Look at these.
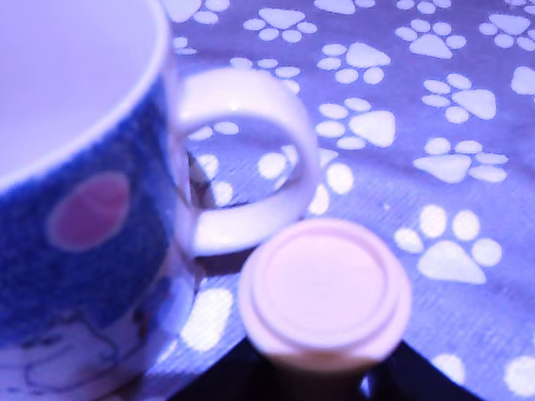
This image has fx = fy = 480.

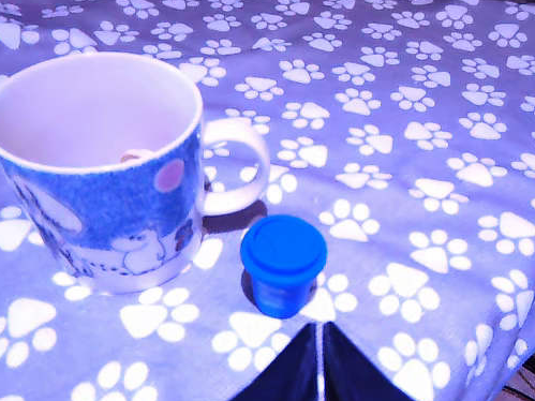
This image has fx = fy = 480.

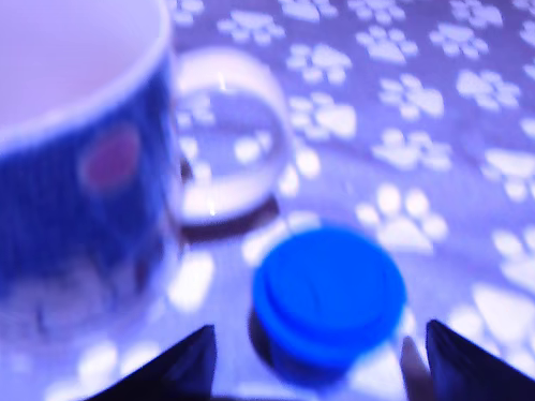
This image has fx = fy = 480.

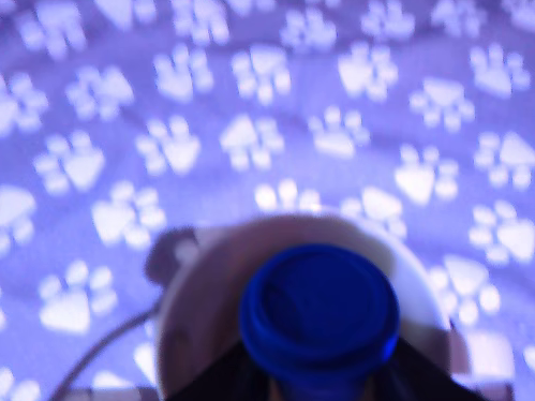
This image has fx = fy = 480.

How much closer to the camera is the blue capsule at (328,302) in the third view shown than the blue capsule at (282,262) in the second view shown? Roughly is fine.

9 cm

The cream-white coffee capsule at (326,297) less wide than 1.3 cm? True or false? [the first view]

False

